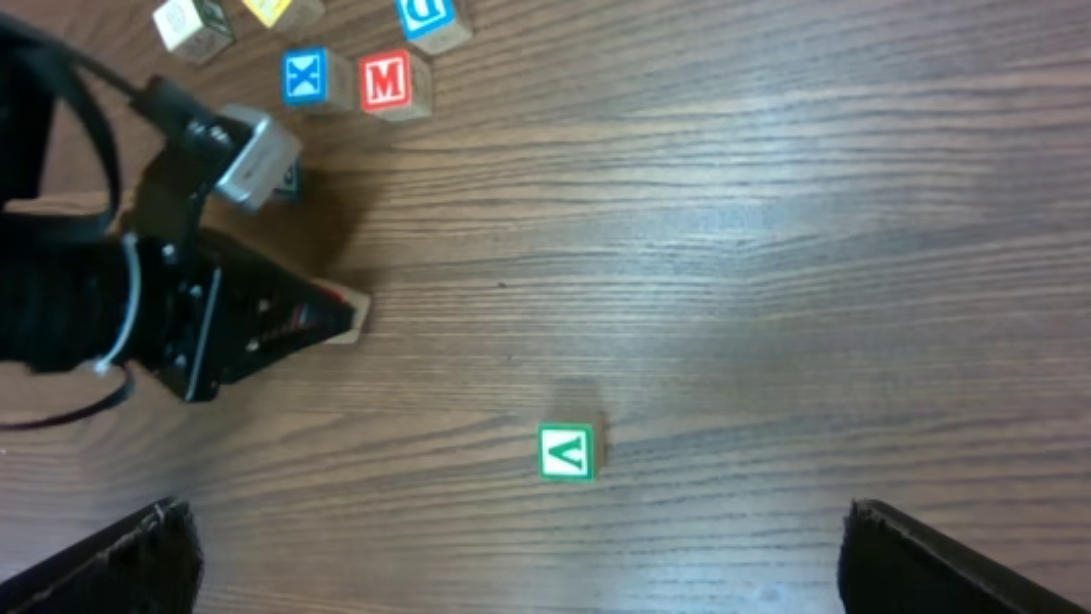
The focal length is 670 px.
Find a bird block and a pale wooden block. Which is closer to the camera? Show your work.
Bird block: pixel (191, 21), depth ≈ 40.5 cm
Pale wooden block: pixel (391, 70), depth ≈ 36.5 cm
Comparison: 36.5 < 40.5
Closer: pale wooden block
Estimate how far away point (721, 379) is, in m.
0.35
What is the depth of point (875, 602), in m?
0.09
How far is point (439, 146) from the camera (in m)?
0.39
